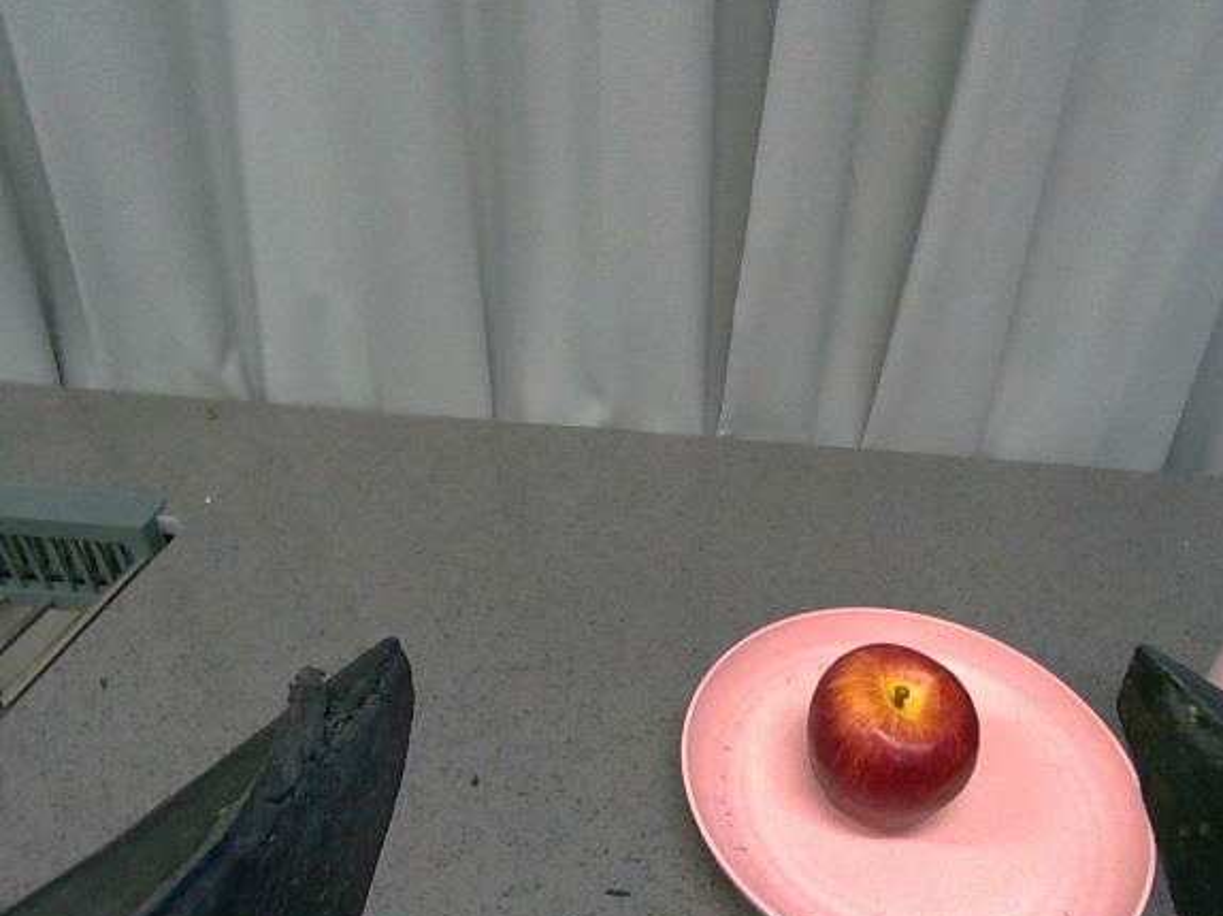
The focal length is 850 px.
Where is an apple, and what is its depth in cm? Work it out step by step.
Location: (891, 727)
Edge pixels: (840, 659), (939, 807)
Size in the image = sqrt((939 - 840)**2 + (807 - 659)**2) = 178 px
Actual size ~ 7.9 cm
Distance = focal length * actual size / size in the image = 850 * 7.9 / 178 = 37.7 cm
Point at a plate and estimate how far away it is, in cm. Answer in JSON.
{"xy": [1006, 895], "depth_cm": 38.4}
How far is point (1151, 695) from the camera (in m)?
0.09
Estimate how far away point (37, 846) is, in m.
0.39
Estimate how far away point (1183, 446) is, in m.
0.77
